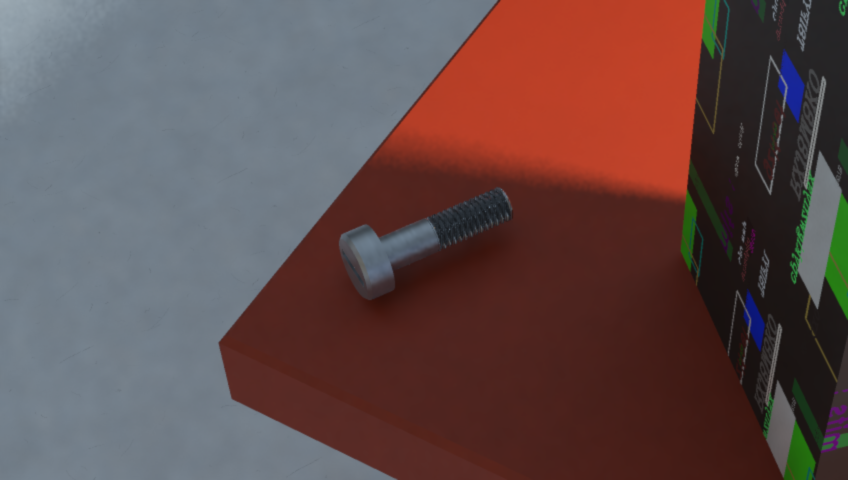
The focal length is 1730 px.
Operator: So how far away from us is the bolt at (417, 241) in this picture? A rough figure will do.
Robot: I'd estimate 46 cm.
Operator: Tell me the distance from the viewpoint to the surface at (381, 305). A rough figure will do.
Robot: Roughly 46 cm.
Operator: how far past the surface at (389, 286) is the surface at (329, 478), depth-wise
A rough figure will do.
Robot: The surface at (329, 478) is 72 cm farther back.
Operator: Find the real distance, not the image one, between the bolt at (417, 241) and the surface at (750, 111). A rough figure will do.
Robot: About 11 cm.
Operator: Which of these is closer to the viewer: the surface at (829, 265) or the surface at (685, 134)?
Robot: The closer one is the surface at (829, 265).
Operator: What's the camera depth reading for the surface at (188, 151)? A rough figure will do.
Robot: Roughly 138 cm.
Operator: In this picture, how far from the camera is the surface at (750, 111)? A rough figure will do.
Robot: 38 cm or so.
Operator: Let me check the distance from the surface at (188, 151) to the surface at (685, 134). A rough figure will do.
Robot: It's about 92 cm.
